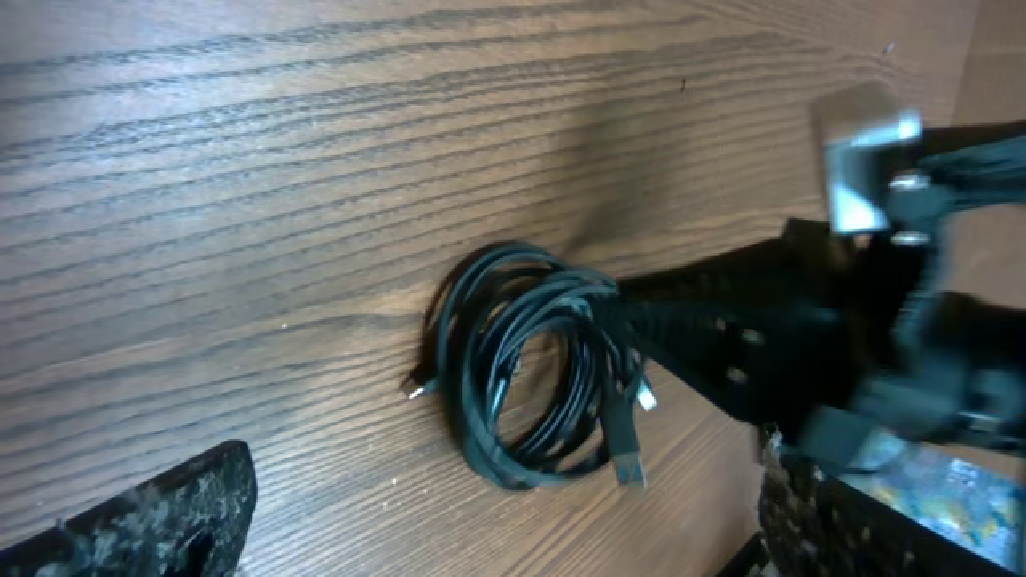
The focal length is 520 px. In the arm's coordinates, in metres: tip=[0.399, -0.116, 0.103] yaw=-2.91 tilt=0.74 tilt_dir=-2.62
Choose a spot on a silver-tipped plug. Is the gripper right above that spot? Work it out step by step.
Silver-tipped plug: at (629, 467)
Going straight down, the gripper lands at: (293, 319)
Gap right in the image ≈ 0.149 m
Gap up in the image ≈ -0.104 m
Image right, in the arm's axes = (cos(yaw), sin(yaw)) = (cos(-2.91), sin(-2.91)) = (-0.973, -0.230)
Image up, in the arm's axes = (-sin(yaw), cos(yaw)) = (0.230, -0.973)
Move = gap right × image right + gap up × image up = 0.149 × (-0.973, -0.230) + (-0.104) × (0.230, -0.973) = (-0.169, 0.067) m
Target = tip + move = (0.399, -0.116) + (-0.169, 0.067) = (0.230, -0.049) m
Distance to move = √((-0.169)² + 0.067²) = 0.182 m
Lined up (within 0.02 m)? 0.182 ≥ 0.02, so no
